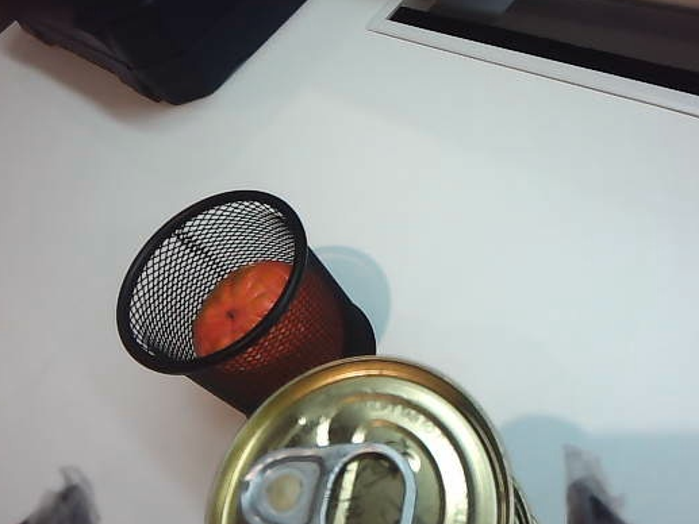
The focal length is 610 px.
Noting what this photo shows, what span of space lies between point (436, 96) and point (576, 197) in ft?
0.449

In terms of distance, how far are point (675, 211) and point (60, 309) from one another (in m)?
0.404

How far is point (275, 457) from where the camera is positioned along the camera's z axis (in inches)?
4.58

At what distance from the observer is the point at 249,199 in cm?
29.0

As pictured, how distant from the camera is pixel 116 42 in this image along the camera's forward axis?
1.595 ft

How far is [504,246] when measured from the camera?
0.339 m

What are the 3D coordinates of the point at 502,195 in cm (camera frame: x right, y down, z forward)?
(9.0, -4.0, 35.8)

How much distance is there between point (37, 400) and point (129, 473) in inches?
4.03

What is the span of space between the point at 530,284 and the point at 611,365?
0.195ft

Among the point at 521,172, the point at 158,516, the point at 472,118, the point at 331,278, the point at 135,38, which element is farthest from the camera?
the point at 135,38

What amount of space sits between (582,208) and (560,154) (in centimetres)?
4.3

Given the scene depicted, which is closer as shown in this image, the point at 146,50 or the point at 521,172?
the point at 521,172

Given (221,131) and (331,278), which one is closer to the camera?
(331,278)

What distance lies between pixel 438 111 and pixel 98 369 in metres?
0.281

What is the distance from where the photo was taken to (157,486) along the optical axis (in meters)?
0.342

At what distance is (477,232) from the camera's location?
350 millimetres

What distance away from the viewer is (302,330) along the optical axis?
0.264m

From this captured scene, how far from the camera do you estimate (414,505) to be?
10.5 centimetres

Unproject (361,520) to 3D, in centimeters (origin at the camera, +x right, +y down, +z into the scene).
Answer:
(0.2, 4.4, 10.6)

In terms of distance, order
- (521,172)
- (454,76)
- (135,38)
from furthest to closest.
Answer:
1. (135,38)
2. (454,76)
3. (521,172)

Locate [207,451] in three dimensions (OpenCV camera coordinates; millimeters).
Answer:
(-77, 103, 341)

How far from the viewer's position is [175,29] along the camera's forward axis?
473mm

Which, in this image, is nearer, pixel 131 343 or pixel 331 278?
pixel 131 343
